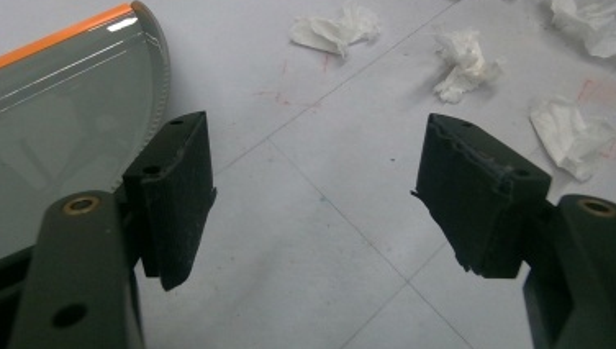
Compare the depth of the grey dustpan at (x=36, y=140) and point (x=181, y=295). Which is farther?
grey dustpan at (x=36, y=140)
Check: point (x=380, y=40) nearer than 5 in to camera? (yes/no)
no
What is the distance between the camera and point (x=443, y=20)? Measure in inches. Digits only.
8.5
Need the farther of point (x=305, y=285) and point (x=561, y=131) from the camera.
point (x=561, y=131)
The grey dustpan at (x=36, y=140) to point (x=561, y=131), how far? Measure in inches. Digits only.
10.4
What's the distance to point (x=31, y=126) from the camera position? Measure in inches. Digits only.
7.0
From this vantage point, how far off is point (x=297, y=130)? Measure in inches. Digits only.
7.1
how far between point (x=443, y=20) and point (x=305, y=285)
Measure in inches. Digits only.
6.9
